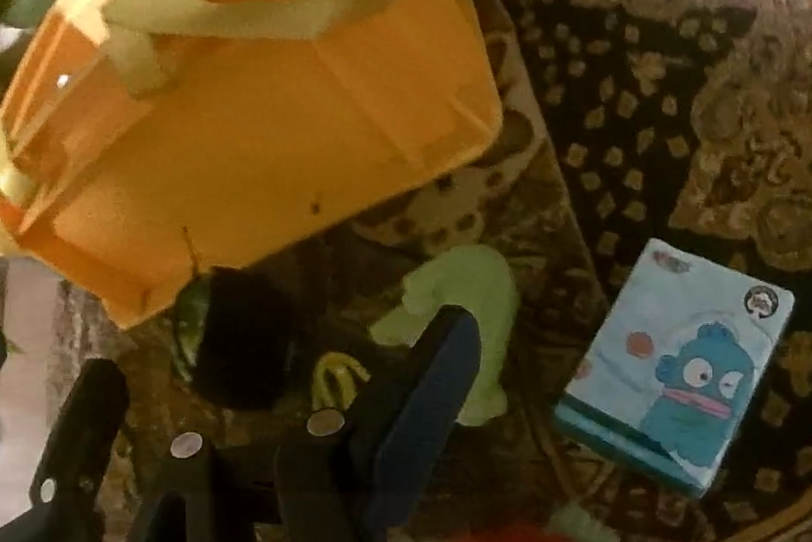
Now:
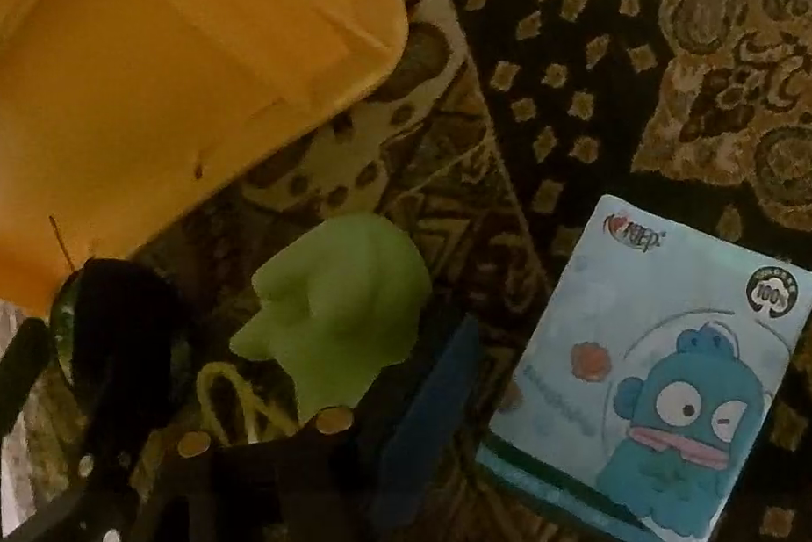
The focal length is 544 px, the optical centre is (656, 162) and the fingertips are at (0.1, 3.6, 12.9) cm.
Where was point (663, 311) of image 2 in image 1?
[689, 312]
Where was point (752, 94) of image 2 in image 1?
[757, 174]
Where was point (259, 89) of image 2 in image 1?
[385, 149]
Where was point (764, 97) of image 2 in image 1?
[765, 176]
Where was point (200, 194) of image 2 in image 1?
[314, 227]
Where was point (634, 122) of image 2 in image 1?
[671, 193]
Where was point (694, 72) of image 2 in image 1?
[715, 157]
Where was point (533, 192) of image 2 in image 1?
[597, 239]
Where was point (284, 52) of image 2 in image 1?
[409, 123]
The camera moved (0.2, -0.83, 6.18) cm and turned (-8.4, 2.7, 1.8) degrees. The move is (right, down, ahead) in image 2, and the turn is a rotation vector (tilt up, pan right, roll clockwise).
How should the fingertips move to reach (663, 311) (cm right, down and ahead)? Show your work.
In image 1: (689, 312)
Lens distortion: small
With the camera's turn undone = (689, 312) rotated by (8.4, -2.7, -1.8) degrees = (666, 228)
Disparity in y = 228 - 311 = -83 px
Pixels from centre = 228 - 162 = 66 px
Depth = (focal length × move down - pixels from centre × move ahead) / disparity = (544 × (-0.83) - 66 × 6.18) / (-83) = (-451.52 - 407.88) / (-83) = -859.4 / (-83) = 10.4 cm
Right of the camera = (x - centre x) × depth / focal length = (663 - 656) × 10.4 / 544 = 0.1 cm
Down from the camera = (y - centre y) × depth / focal length = (311 - 162) × 10.4 / 544 = 2.8 cm
From the fingertips = (right, down, depth) - fingertips = (0.1, 2.8, 10.4) - (0.1, 3.6, 12.9) = (0.0, -0.8, -2.5) cm
Between the fingers? maybe
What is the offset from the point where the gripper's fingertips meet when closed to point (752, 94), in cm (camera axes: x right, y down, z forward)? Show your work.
In image 1: (757, 174)
Lens distortion: small
With the camera's turn undone = (757, 174) rotated by (8.4, -2.7, -1.8) degrees = (730, 91)
Disparity in x = 730 - 752 = -22 px
Pixels from centre = 730 - 656 = 74 px
Depth = (focal length × move right - pixels from centre × move ahead) / disparity = (544 × 0.2 - 74 × 6.18) / (-22) = (108.8 - 457.32) / (-22) = -348.52 / (-22) = 15.8 cm
Right of the camera = (x - centre x) × depth / focal length = (752 - 656) × 15.8 / 544 = 2.8 cm
Down from the camera = (y - centre y) × depth / focal length = (94 - 162) × 15.8 / 544 = -2.0 cm
From the fingertips = (right, down, depth) - fingertips = (2.8, -2.0, 15.8) - (0.1, 3.6, 12.9) = (2.7, -5.6, 2.9) cm
Between the fingers? no
